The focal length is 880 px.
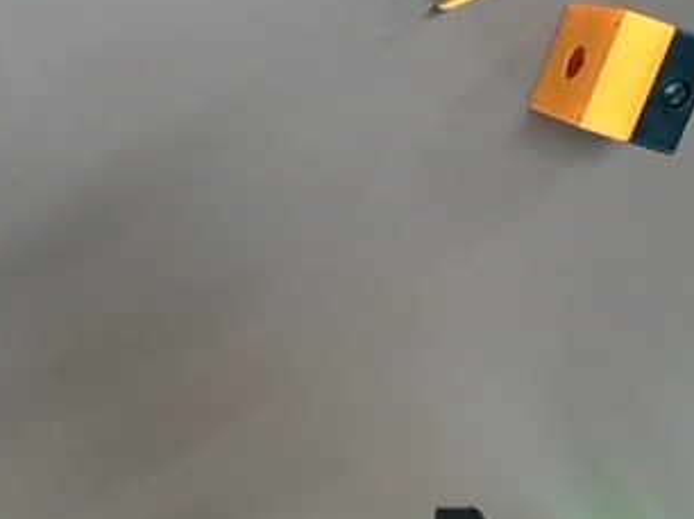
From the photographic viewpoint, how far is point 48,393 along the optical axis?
59.8 cm

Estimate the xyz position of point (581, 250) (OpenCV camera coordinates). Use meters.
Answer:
(0.163, -0.008, 0.646)

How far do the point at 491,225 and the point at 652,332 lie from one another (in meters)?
0.156

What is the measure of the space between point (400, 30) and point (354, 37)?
0.030m

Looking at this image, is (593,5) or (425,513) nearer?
(593,5)

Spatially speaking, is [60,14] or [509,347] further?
[509,347]

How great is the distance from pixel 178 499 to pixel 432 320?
228 mm

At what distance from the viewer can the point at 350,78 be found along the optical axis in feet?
1.867

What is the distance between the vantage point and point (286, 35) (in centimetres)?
55.1

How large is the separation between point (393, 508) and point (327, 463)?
6.7 cm

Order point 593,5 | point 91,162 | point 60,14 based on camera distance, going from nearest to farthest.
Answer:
point 60,14
point 91,162
point 593,5

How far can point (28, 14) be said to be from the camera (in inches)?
20.19

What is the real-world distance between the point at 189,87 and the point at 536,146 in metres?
0.238

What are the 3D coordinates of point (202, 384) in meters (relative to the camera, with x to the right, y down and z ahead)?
(-0.103, 0.088, 0.620)

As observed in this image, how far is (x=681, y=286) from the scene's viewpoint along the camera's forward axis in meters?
0.673

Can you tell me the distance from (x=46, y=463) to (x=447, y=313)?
1.004ft

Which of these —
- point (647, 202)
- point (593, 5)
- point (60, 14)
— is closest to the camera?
point (60, 14)

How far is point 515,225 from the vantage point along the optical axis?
629mm

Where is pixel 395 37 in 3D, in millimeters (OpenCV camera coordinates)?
(30, -144, 567)

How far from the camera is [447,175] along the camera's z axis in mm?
606

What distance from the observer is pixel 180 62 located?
0.543 m

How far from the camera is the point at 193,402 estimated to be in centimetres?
62.3

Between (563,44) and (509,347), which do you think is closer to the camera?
(563,44)
